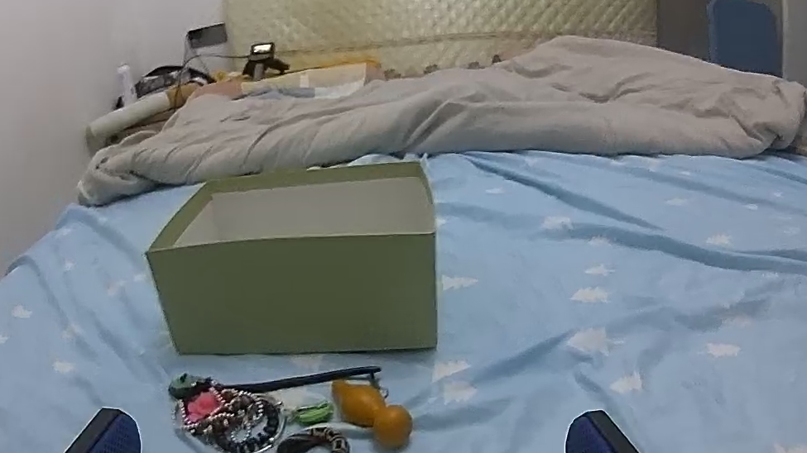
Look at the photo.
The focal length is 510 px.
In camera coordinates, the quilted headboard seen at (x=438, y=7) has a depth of 172 centimeters.
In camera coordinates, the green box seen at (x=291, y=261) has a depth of 39 centimeters.
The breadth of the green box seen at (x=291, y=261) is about 23 centimeters.
